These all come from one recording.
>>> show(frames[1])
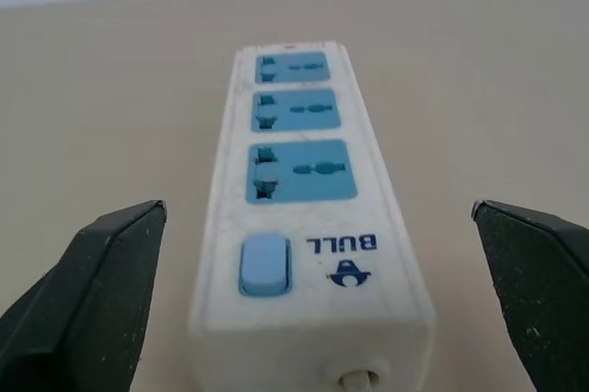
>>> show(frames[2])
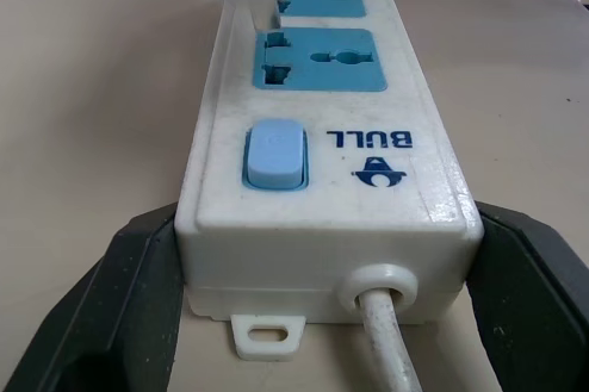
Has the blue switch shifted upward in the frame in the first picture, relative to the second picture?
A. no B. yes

A

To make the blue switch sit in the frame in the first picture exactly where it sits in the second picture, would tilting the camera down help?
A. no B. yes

B

